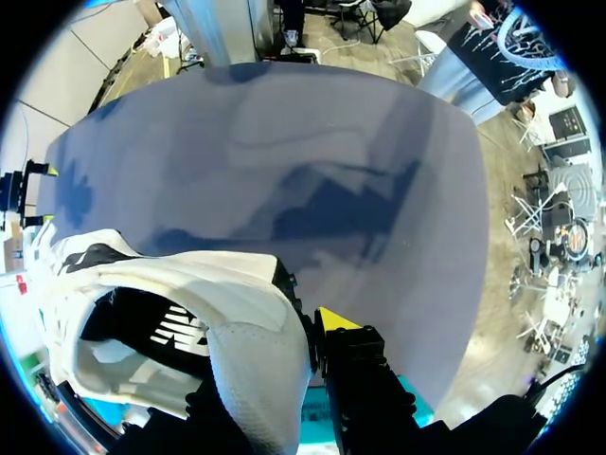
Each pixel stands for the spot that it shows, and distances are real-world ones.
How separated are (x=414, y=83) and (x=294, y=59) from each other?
1.145 m

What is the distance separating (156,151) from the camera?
11.22 inches

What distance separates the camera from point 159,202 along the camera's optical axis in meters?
0.286

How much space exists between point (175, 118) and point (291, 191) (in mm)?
278

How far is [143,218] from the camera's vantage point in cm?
28.4

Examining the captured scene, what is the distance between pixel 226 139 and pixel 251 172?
7.7 centimetres

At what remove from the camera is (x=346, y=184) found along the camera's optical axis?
0.308 meters

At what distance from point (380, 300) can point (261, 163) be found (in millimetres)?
299

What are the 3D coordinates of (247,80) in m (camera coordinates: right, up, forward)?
(-0.105, 0.294, 0.296)

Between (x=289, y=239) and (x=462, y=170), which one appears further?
(x=462, y=170)

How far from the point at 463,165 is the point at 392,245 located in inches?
11.03

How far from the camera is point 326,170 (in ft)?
1.003

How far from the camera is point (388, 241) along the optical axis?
31.2 centimetres

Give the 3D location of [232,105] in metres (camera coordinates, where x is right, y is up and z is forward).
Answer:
(-0.125, 0.228, 0.295)

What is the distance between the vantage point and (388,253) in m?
0.312

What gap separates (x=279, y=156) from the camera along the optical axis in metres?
0.301

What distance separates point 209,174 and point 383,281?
33.9 cm

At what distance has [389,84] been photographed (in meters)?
0.316

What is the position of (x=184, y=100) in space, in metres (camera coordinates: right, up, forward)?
(-0.237, 0.267, 0.288)

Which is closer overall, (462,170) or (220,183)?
(220,183)
